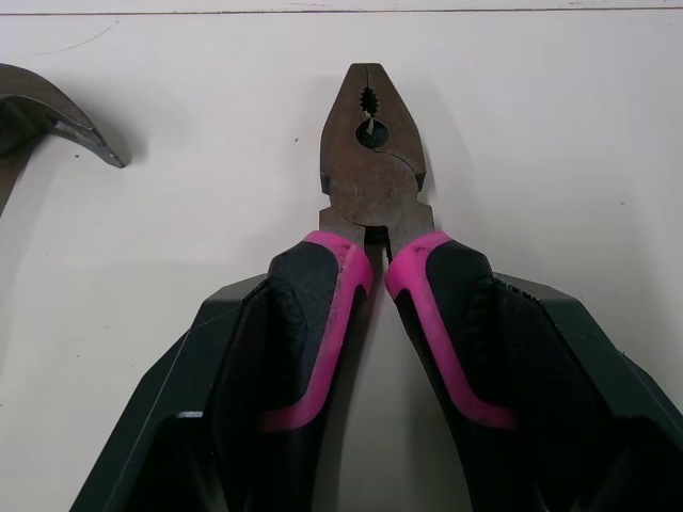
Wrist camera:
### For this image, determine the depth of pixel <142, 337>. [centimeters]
9.7

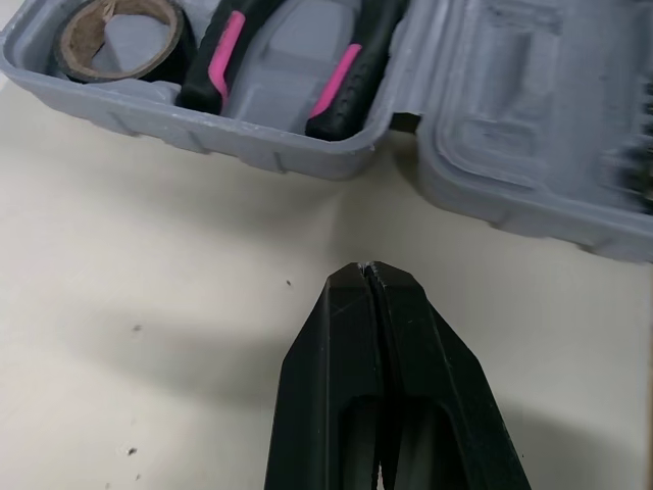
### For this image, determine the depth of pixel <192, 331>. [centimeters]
10.5

